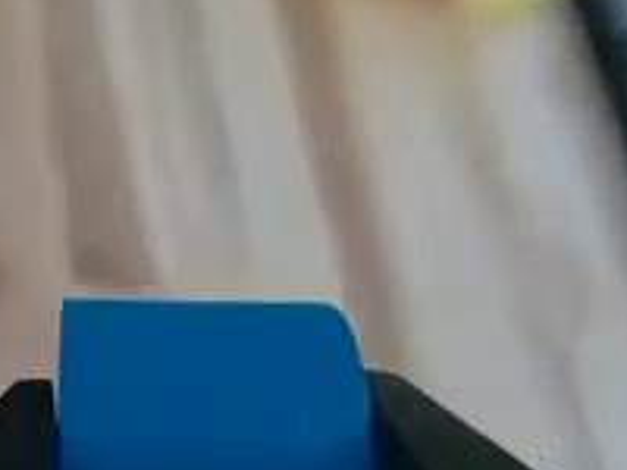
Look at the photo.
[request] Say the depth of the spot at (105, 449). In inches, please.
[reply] ~3.5in
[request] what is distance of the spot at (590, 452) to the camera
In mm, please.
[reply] ~502mm
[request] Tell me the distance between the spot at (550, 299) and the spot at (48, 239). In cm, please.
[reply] ~26.1cm
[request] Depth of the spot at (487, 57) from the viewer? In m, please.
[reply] ~0.575m
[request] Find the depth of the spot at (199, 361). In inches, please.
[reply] ~3.9in
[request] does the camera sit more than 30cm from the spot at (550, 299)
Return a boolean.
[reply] true
